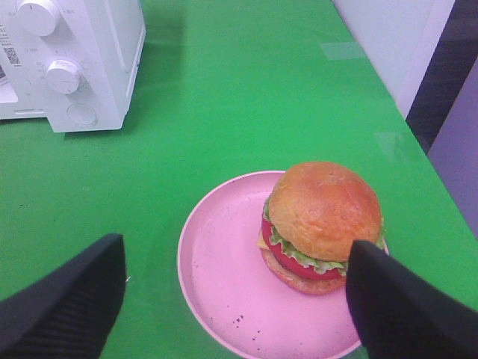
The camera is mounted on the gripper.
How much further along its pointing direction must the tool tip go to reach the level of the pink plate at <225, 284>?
19.4 cm or so.
